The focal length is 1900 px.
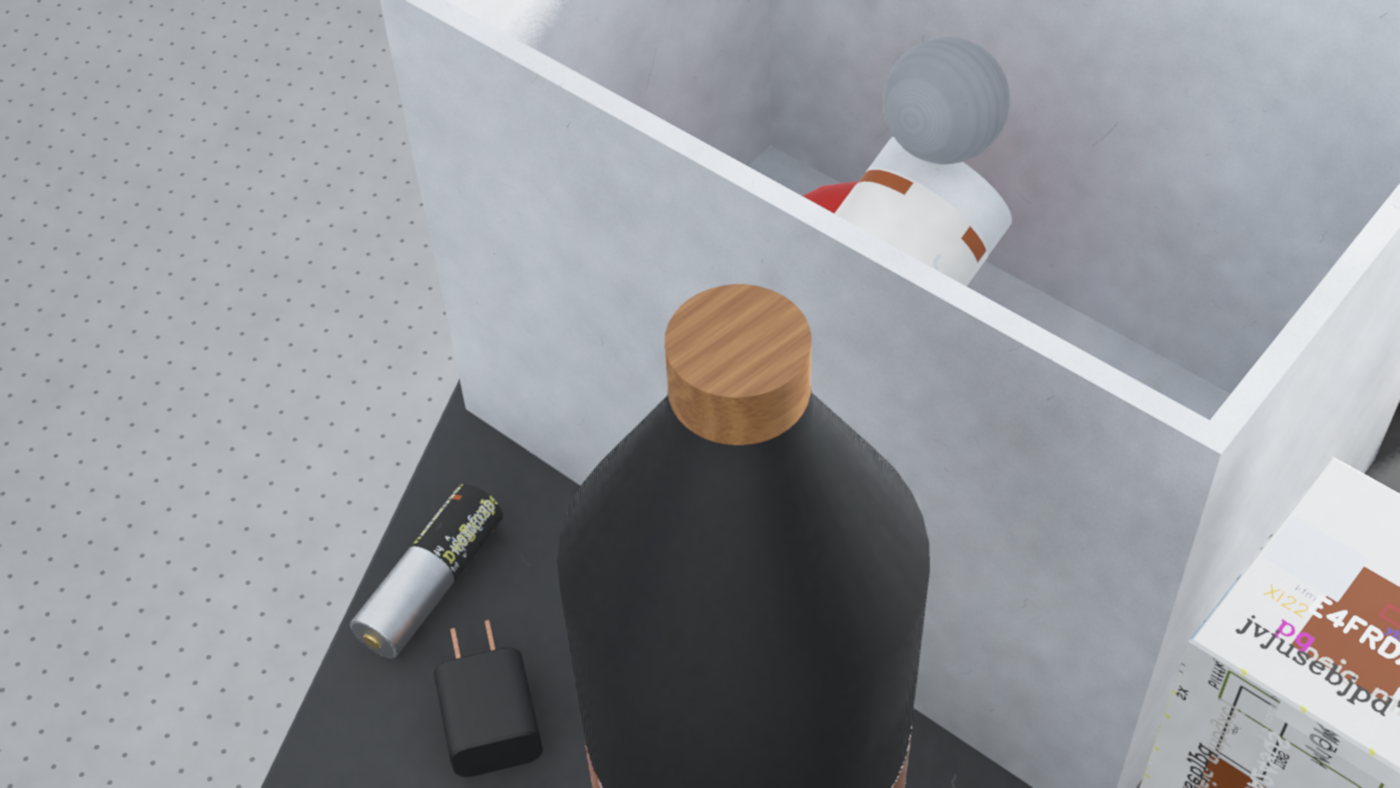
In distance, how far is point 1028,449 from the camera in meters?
0.530

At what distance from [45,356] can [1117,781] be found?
1.498m

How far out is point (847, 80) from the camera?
0.791 metres

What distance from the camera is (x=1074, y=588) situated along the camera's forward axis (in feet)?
1.841

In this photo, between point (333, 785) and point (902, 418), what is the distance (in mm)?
254

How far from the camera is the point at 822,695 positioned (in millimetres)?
422

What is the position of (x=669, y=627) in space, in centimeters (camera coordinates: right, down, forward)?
(-0.7, 5.1, 41.6)

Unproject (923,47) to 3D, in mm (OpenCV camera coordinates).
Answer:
(75, -116, 633)

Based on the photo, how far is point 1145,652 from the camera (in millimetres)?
558

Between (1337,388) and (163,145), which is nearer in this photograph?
(1337,388)

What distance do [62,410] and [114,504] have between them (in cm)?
13.4

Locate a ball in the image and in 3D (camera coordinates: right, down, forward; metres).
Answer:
(946, 100), at (0.081, -0.096, 0.623)

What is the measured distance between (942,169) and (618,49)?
5.47 inches

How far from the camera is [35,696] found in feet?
5.402

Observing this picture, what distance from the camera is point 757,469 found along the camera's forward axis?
1.298ft

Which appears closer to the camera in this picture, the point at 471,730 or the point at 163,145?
the point at 471,730

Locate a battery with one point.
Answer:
[426, 571]

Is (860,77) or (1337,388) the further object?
(860,77)

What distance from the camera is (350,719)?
686 mm
